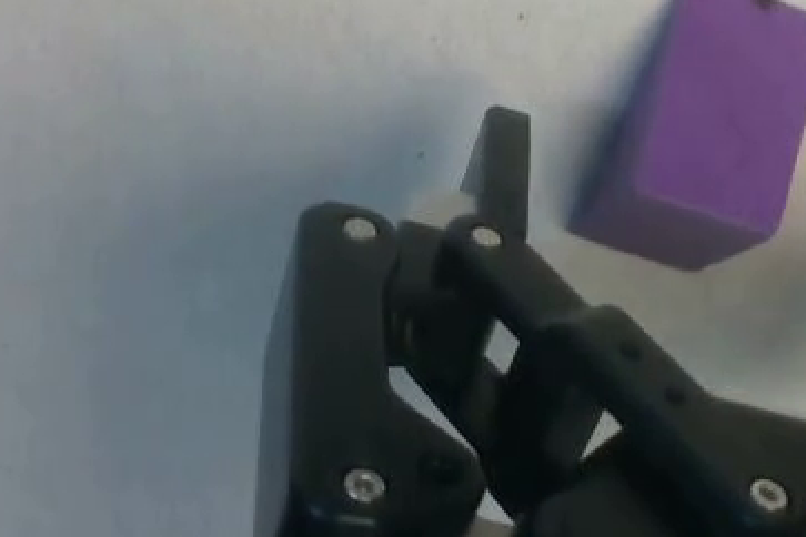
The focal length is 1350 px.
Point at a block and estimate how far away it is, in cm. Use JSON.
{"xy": [698, 120], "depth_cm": 24.0}
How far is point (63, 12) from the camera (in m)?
0.248
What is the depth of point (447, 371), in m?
0.183
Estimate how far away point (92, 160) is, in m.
0.266
